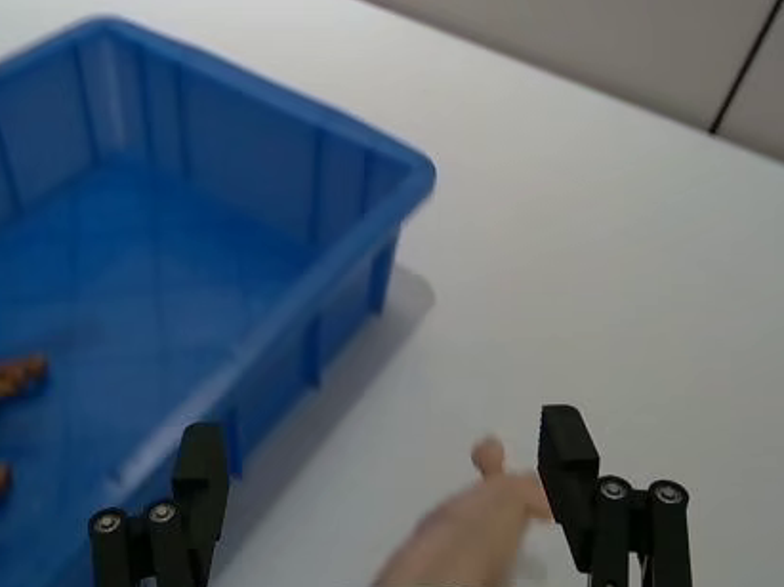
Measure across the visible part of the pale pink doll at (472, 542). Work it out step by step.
Actual span ~ 2.8 cm
Opposite edges: (431, 511), (513, 573)
Span in the image = sqrt((513 - 431)**2 + (573 - 511)**2) = 103 px
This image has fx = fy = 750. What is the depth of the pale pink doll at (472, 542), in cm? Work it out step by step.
Depth = focal length * actual span / span in the image = 750 * 2.8 / 103 = 20.4 cm
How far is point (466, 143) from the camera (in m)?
0.42
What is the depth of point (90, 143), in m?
0.35
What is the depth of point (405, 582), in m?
0.20
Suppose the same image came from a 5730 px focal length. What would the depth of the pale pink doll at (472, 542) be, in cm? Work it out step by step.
Depth = focal length * actual span / span in the image = 5730 * 2.8 / 103 = 155.8 cm
